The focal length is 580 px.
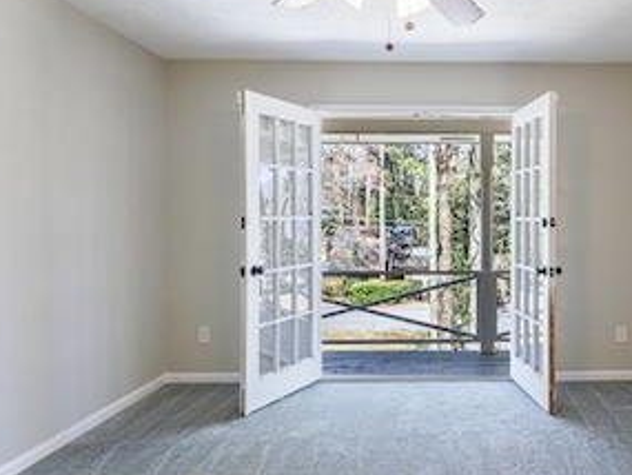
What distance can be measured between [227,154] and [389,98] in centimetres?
119

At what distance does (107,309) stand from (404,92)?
7.60ft

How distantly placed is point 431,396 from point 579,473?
1.31 m

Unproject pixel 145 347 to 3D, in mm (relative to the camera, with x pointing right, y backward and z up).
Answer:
(-1041, -4065, -704)

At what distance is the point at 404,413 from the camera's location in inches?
134

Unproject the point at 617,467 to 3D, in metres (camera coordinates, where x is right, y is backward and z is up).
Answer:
(1.39, -2.48, -1.05)

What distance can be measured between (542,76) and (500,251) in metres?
1.78

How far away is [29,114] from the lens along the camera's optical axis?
3.01m

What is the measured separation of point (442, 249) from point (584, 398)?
2702 millimetres

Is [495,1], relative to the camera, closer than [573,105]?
Yes

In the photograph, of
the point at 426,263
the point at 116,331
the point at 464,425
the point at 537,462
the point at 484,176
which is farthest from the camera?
the point at 426,263

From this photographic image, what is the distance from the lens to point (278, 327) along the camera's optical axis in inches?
152

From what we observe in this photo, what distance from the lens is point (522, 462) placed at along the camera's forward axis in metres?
2.62

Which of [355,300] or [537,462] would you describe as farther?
[355,300]

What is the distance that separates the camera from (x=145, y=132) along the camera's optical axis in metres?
4.03

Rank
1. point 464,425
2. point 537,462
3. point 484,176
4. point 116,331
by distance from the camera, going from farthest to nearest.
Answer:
1. point 484,176
2. point 116,331
3. point 464,425
4. point 537,462

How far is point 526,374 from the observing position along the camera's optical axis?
3.65 metres

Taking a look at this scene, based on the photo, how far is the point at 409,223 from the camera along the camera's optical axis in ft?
19.9

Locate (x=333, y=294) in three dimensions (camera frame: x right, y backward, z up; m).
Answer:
(0.25, -6.26, -0.59)

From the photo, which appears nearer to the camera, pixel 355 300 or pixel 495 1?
pixel 495 1

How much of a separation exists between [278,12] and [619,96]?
2399mm

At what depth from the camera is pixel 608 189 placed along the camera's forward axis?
3.79m

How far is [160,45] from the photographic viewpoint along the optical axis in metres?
3.95
